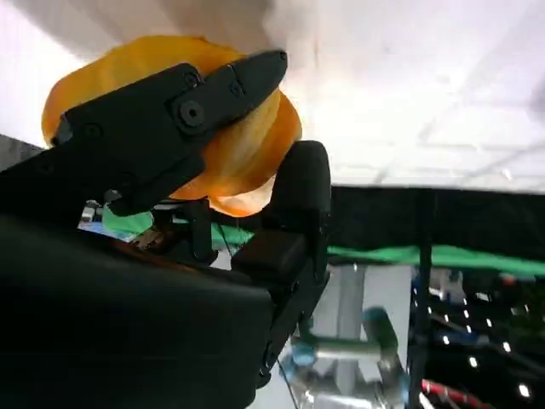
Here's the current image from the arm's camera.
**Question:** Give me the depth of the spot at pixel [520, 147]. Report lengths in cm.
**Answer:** 25.6 cm.

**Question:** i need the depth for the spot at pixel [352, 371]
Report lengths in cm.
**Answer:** 149.1 cm.

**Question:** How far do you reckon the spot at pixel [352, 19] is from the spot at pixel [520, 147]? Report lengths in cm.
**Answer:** 20.6 cm.

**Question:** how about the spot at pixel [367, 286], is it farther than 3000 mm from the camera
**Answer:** No.

